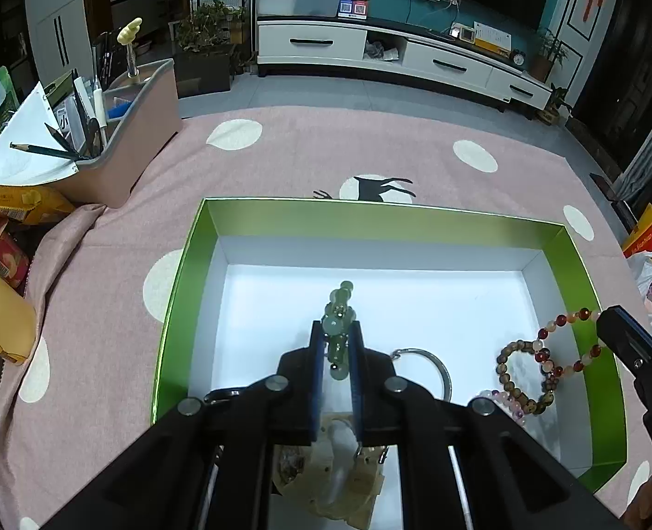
Work out whether the green box at pixel (187, 287) or the pink organiser at pixel (122, 125) is the more distant one. the pink organiser
Is the separation between pixel (239, 99) and the camera under 3 ft? Answer yes or no. no
From where this photo was taken, how far away is pixel (488, 83) in feet? Round it. roughly 4 ft
